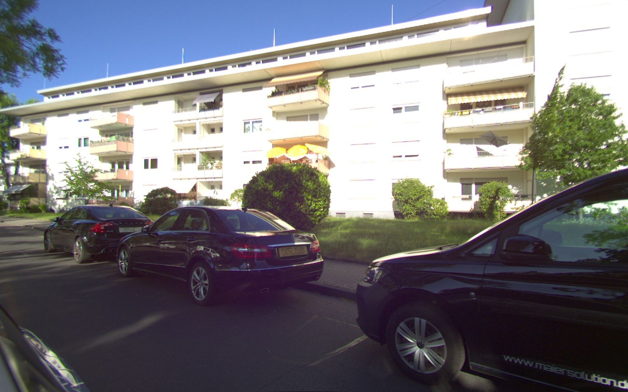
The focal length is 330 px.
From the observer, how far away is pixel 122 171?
32.7 metres

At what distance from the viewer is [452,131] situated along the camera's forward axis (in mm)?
22871

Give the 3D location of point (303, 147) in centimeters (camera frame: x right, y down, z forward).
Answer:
(-48, -362, 2554)

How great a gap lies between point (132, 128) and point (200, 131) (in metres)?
8.75

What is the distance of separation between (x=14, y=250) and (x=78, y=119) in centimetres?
3361

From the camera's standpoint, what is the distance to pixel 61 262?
7909mm

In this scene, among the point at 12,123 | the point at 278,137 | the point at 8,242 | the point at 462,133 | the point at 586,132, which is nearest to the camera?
the point at 8,242

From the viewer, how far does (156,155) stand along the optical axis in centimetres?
3267

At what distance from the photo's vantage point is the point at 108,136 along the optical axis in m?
35.7

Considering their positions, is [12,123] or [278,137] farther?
[12,123]

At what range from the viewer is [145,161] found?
3490cm

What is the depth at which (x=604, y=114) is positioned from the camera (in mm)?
16314

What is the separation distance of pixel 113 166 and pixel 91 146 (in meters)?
3.48

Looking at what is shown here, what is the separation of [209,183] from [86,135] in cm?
1643

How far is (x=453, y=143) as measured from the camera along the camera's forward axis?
23361mm

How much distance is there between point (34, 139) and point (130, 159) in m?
16.3

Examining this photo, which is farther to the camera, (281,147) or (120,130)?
(120,130)

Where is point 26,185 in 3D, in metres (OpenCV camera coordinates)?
(-33.11, -1.11, 38.14)

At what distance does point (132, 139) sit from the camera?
33752 millimetres

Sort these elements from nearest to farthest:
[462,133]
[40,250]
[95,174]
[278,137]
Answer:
[40,250] → [462,133] → [278,137] → [95,174]

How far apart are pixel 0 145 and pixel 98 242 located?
46.5m

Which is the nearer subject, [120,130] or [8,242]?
[8,242]

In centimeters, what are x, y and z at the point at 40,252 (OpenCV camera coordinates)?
(-793, 164, 964)
